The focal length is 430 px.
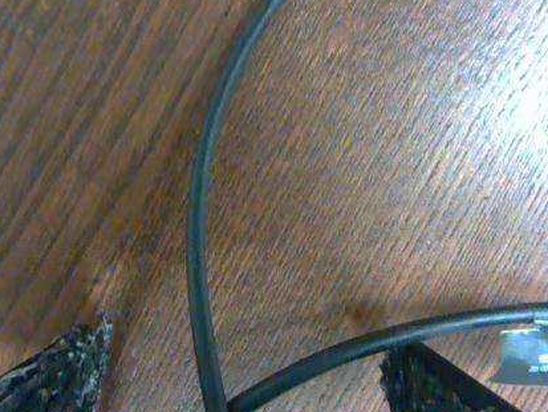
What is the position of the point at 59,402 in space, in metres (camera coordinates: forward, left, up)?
(0.077, 0.039, -0.036)

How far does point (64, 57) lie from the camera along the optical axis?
0.09 meters

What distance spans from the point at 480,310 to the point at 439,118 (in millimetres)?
48

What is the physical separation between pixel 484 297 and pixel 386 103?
2.16 inches

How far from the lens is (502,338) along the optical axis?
0.362ft

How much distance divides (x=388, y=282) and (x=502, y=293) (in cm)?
3.0

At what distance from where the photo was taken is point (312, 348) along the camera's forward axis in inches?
4.21

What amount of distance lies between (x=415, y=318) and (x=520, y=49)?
6.9cm

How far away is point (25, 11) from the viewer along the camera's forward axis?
90 mm

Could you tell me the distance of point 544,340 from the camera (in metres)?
0.11

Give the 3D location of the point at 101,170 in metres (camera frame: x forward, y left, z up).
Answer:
(0.095, 0.039, 0.008)

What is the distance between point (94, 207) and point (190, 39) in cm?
4.4

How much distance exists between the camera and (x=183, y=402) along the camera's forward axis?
0.342 feet

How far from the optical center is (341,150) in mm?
102

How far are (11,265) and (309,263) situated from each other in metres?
0.07

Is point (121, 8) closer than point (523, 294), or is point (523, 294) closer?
point (121, 8)

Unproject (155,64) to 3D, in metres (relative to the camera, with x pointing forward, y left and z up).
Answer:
(0.094, 0.026, 0.031)

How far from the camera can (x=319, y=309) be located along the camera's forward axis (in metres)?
0.11

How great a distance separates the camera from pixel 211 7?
9.5 centimetres
